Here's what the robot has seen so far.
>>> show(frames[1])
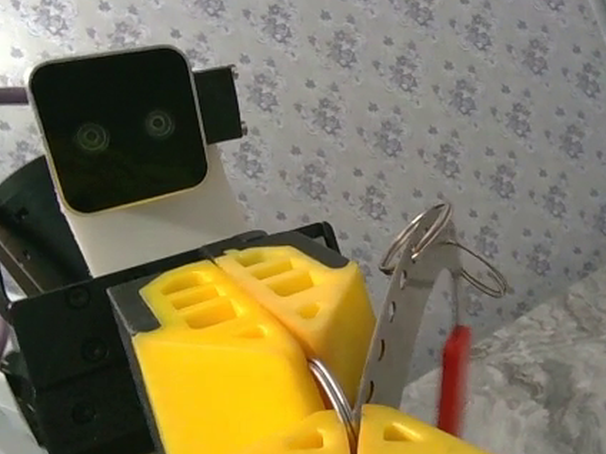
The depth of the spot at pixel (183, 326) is 111 mm.
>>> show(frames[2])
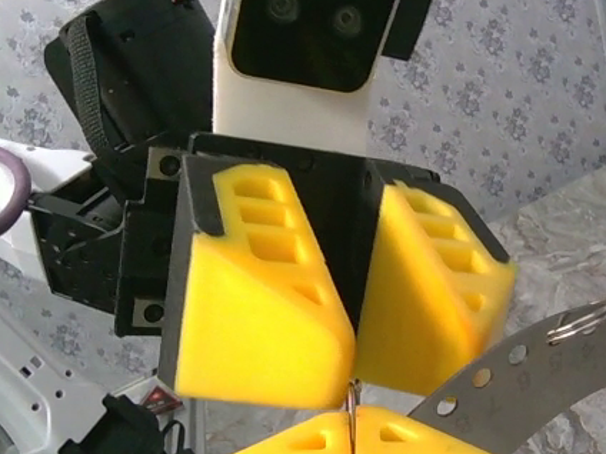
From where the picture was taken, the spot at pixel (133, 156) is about 233 mm away.
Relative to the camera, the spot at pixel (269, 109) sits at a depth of 167 mm.
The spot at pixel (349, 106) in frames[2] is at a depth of 170 mm.
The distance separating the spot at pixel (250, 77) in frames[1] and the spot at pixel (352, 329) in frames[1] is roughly 638 mm.
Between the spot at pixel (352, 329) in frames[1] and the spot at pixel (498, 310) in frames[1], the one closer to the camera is the spot at pixel (352, 329) in frames[1].
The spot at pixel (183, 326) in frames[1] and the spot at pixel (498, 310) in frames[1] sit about 751 mm from each other.
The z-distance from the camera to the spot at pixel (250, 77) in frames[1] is 709 mm.
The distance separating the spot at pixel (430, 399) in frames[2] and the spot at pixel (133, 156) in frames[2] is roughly 172 mm.
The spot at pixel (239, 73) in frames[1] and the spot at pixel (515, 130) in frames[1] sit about 380 mm from each other.
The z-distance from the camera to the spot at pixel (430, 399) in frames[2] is 102 mm.
